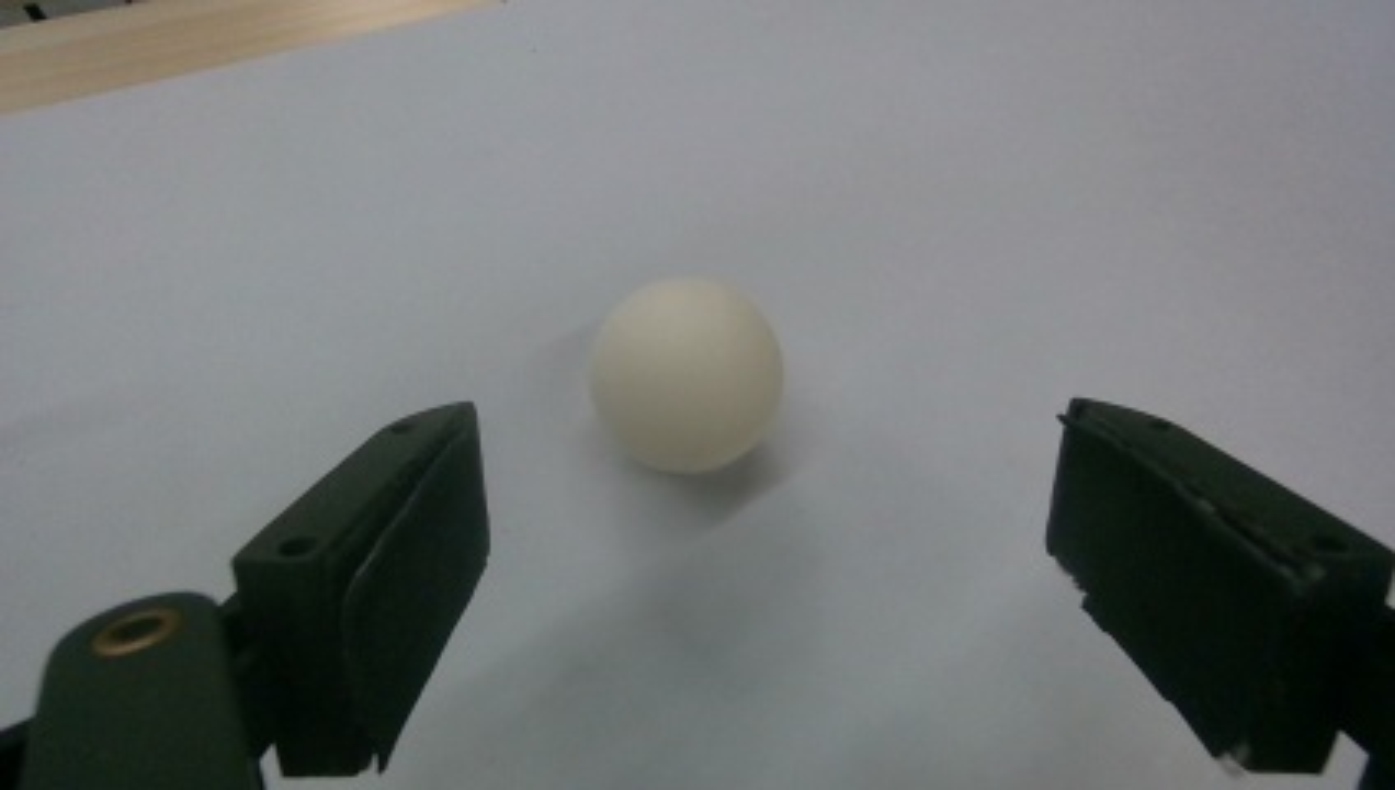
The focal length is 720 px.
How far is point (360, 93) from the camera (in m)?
0.228
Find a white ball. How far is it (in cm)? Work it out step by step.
Location: (685, 353)
Opposite edges: (590, 376), (781, 376)
Apparent size = 781 − 590 = 191 px
True size ≈ 3.7 cm
Distance = focal length × true size / apparent size = 720 × 3.7 / 191 = 13.9 cm
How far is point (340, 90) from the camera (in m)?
0.229
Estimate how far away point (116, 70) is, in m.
0.264
